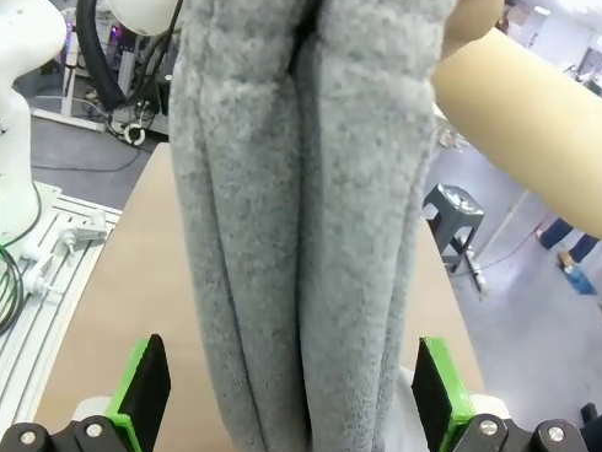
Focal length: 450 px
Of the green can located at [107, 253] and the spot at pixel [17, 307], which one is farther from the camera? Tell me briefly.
I can't spot any green can.
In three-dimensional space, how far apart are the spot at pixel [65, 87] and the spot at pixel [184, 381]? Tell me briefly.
I'd say 264 centimetres.
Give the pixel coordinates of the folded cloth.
[299, 189]
